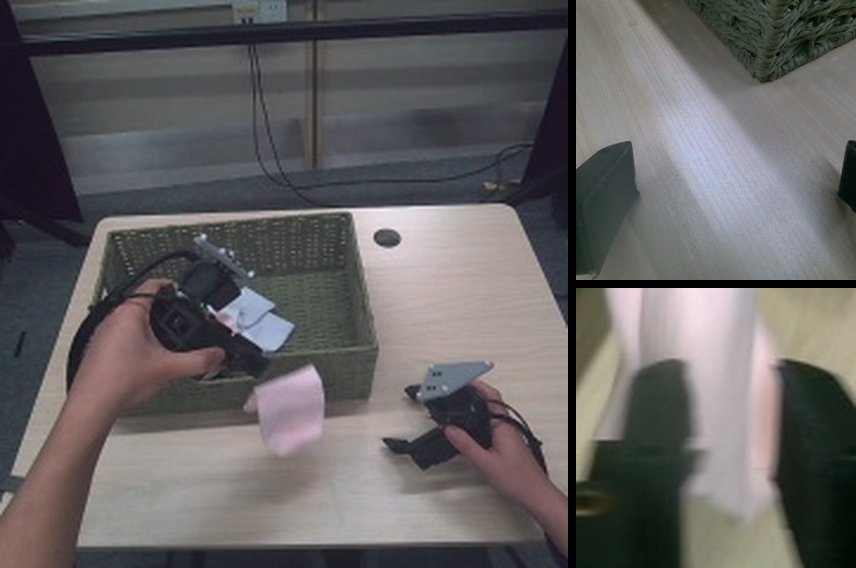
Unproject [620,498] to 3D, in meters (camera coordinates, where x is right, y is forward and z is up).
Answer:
(-0.012, 0.072, -0.009)

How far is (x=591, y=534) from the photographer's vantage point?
2.59 inches

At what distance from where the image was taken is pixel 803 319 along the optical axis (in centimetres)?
33.8

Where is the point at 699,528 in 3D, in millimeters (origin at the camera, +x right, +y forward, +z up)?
(-9, 304, -50)

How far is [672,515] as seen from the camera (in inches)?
3.16

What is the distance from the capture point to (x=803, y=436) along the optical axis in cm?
8.6

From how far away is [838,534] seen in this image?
0.081 m

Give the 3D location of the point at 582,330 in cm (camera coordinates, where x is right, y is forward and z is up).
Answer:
(-6.9, 29.7, 5.0)

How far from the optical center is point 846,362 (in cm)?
34.3

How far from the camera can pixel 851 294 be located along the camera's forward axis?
0.350 m

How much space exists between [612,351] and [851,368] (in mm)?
138

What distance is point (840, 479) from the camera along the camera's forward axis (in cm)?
7.8

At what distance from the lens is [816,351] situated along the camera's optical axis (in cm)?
33.9
